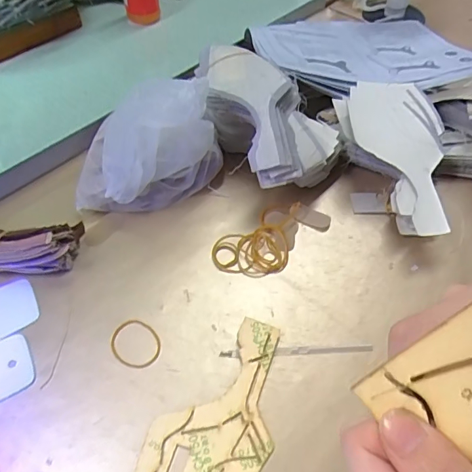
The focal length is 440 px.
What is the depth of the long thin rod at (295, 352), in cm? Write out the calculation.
Opposite edges: (219, 353), (372, 346)
Physical size ≈ 12.8 cm
Size in the image = √((372 - 219)² + (353 - 346)²) = 153 px
Depth = focal length × physical size / size in the image = 440 × 12.8 / 153 = 36.8 cm
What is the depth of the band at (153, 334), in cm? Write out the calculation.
Opposite edges: (110, 343), (161, 343)
Physical size ≈ 4.3 cm
Size in the image = 161 - 110 = 51 px
Depth = focal length × physical size / size in the image = 440 × 4.3 / 51 = 37.1 cm
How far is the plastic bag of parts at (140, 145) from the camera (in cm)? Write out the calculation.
Opposite edges: (83, 164), (222, 164)
Physical size ≈ 13.4 cm
Size in the image = 222 - 83 = 139 px
Depth = focal length × physical size / size in the image = 440 × 13.4 / 139 = 42.4 cm
